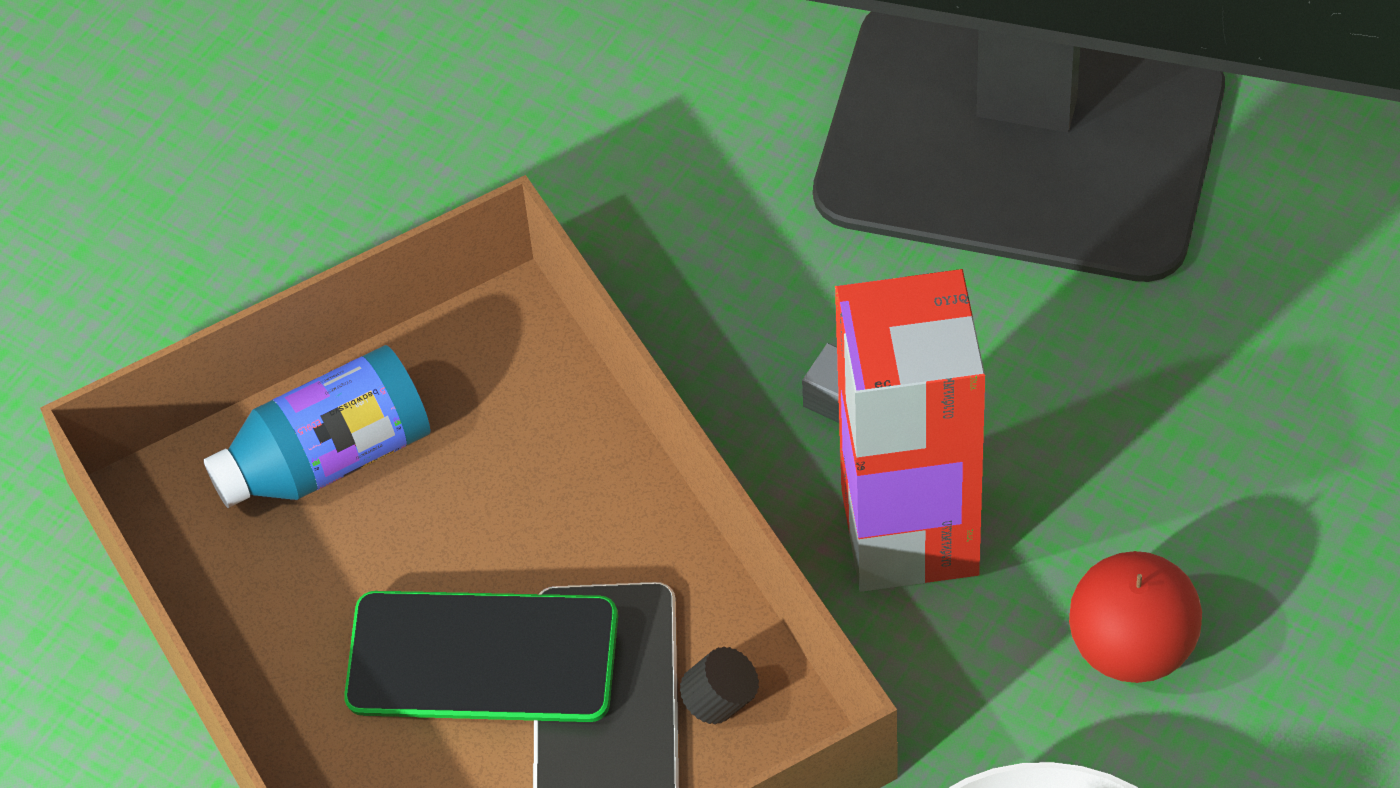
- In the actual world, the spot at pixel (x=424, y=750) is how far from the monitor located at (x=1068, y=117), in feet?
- Around 1.8 feet.
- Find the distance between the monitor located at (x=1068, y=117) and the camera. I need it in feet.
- Around 6.9 feet.
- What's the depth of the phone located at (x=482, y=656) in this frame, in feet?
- Around 6.3 feet.
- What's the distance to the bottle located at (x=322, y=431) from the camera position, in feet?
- Around 6.5 feet.
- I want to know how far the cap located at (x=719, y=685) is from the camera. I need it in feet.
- Around 6.2 feet.
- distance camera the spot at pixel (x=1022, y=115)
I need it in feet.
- Around 7.0 feet.
